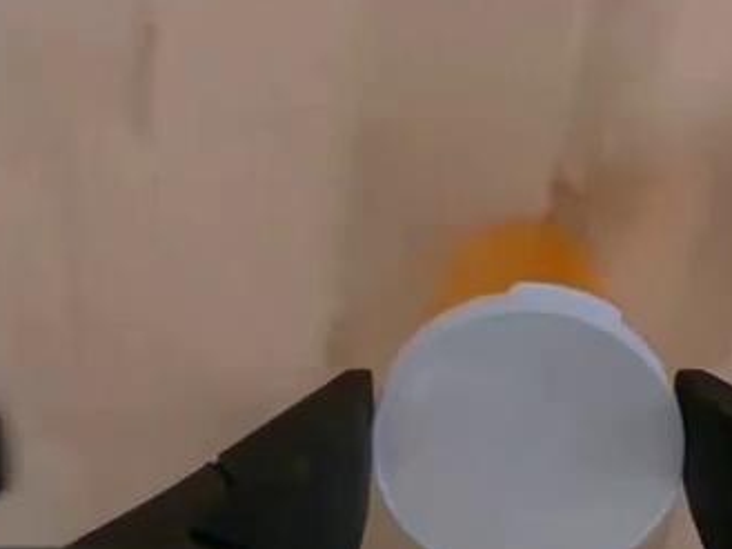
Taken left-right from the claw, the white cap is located 0.2cm to the left.
